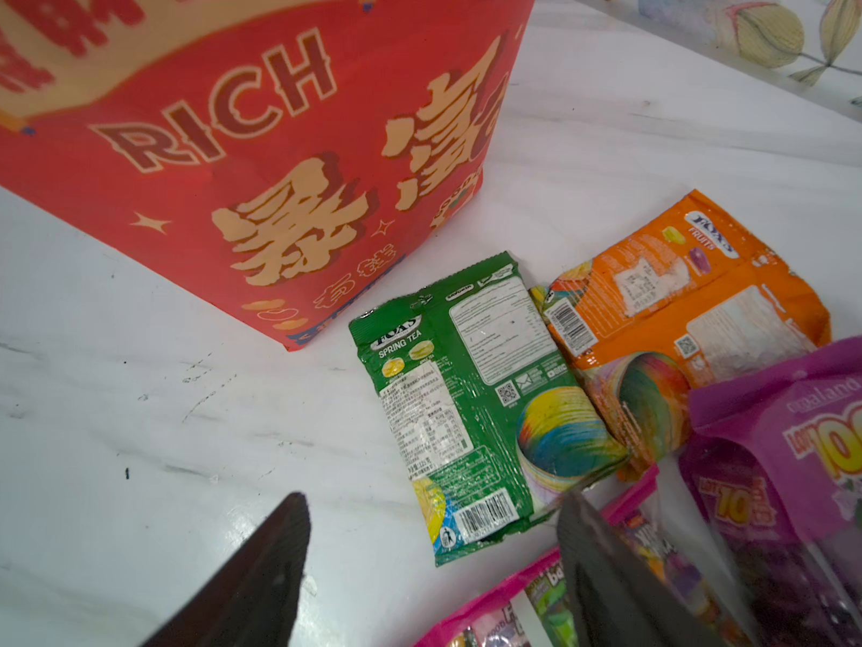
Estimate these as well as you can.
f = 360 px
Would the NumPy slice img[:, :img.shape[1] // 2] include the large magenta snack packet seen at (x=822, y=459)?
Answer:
No.
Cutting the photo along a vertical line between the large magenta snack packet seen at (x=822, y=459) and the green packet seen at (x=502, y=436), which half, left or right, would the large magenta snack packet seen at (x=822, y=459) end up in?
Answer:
Right.
